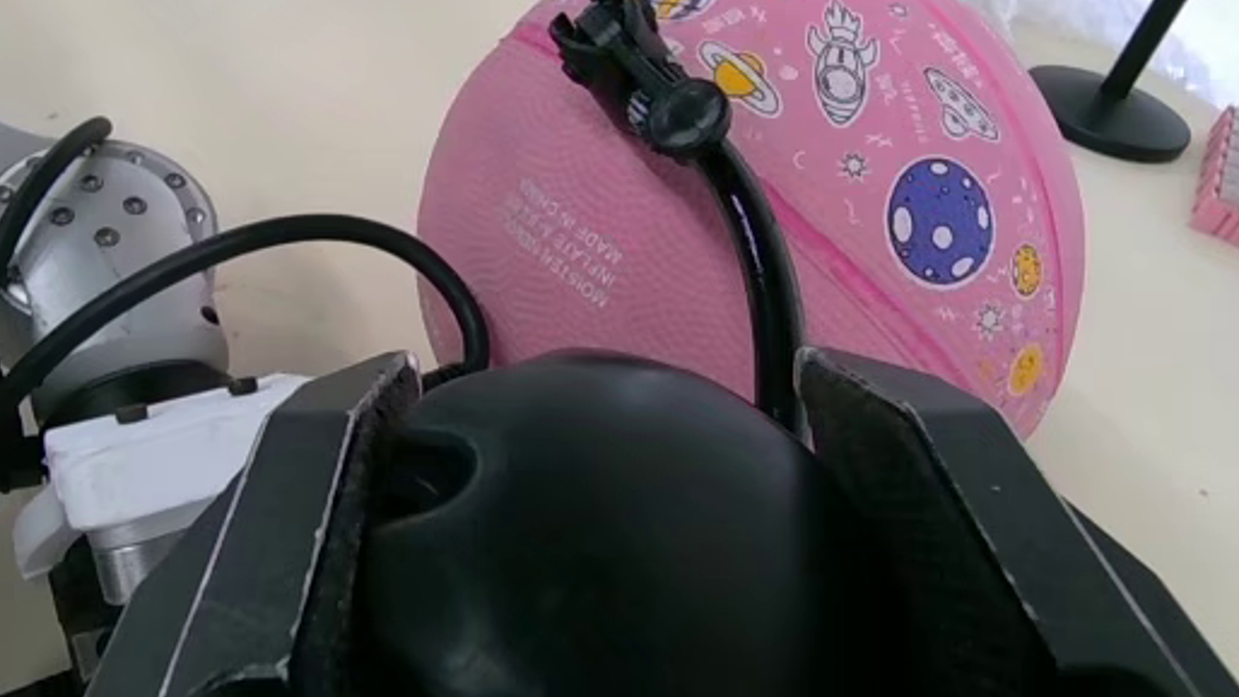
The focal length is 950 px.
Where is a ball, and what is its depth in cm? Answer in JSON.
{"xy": [897, 138], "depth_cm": 18.2}
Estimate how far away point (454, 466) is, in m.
0.077
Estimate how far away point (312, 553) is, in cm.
6.3
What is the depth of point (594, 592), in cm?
6.6
